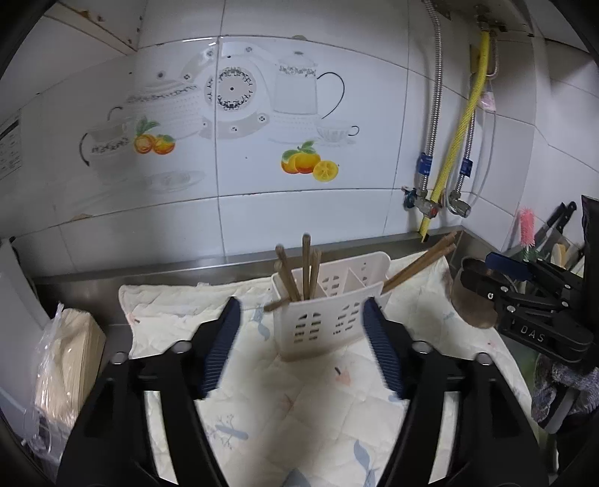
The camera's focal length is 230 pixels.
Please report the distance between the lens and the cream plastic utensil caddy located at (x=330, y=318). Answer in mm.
307
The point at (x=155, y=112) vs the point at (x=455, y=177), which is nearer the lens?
point at (x=155, y=112)
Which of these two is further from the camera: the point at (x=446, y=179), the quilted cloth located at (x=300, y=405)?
point at (x=446, y=179)
